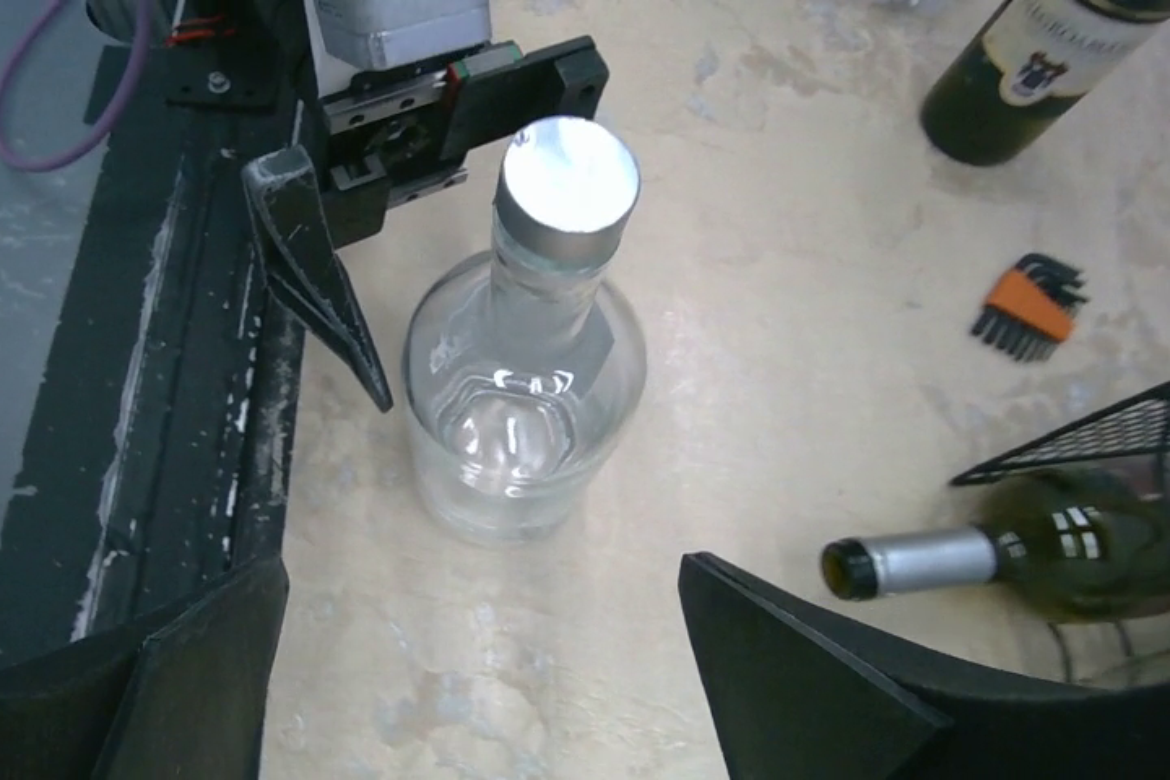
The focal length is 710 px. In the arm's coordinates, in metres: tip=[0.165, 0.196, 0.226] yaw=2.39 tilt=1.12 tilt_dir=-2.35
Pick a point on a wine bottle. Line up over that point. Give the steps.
Wine bottle: at (1066, 540)
Going straight down, the gripper lands at: (458, 639)
Gap right in the image ≈ 0.271 m
Gap up in the image ≈ 0.036 m
Image right, in the arm's axes = (cos(yaw), sin(yaw)) = (cos(2.39), sin(2.39)) = (-0.731, 0.683)
Image up, in the arm's axes = (-sin(yaw), cos(yaw)) = (-0.683, -0.731)
Move = gap right × image right + gap up × image up = 0.271 × (-0.731, 0.683) + 0.036 × (-0.683, -0.731) = (-0.223, 0.159) m
Goal = tip + move = (0.165, 0.196) + (-0.223, 0.159) = (-0.058, 0.355) m
Length of the move = √((-0.223)² + 0.159²) = 0.274 m
Already lined up (within 0.02 m)? 0.274 ≥ 0.02, so no
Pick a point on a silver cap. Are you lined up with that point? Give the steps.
Silver cap: at (569, 169)
Going straight down, the gripper lands at: (458, 639)
Gap right in the image ≈ 0.019 m
Gap up in the image ≈ 0.089 m
Image right, in the arm's axes = (cos(yaw), sin(yaw)) = (cos(2.39), sin(2.39)) = (-0.731, 0.683)
Image up, in the arm's axes = (-sin(yaw), cos(yaw)) = (-0.683, -0.731)
Move = gap right × image right + gap up × image up = 0.019 × (-0.731, 0.683) + 0.089 × (-0.683, -0.731) = (-0.075, -0.052) m
Goal = tip + move = (0.165, 0.196) + (-0.075, -0.052) = (0.090, 0.144) m
Length of the move = √((-0.075)² + (-0.052)²) = 0.091 m
Lined up (within 0.02 m)? 0.091 ≥ 0.02, so no
